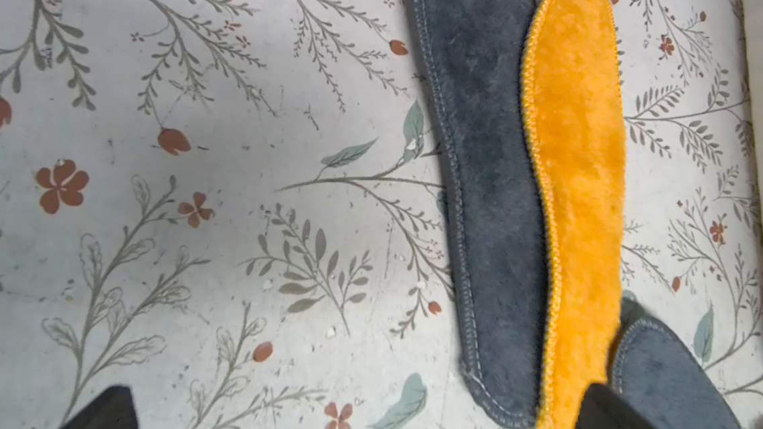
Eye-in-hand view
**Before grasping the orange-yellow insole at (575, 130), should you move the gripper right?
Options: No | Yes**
Yes

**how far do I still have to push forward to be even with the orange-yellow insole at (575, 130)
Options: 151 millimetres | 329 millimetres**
151 millimetres

